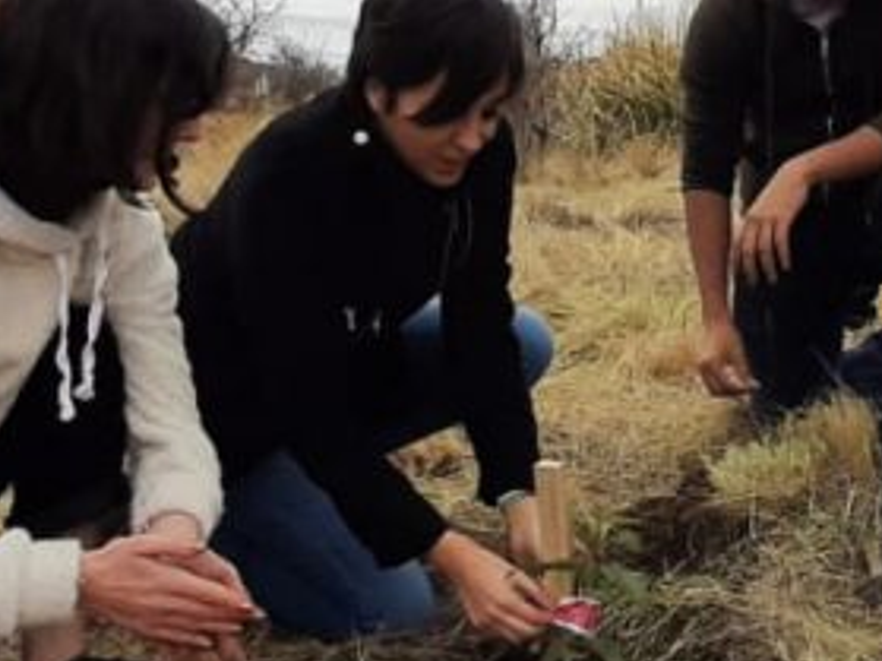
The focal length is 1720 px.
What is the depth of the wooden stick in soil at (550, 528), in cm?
225.0
